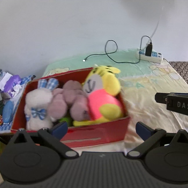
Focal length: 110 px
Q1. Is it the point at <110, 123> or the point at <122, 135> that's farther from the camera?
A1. the point at <122, 135>

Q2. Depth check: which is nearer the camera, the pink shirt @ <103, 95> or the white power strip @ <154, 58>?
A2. the pink shirt

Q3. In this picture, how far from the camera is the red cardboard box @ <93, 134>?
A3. 8.7 in

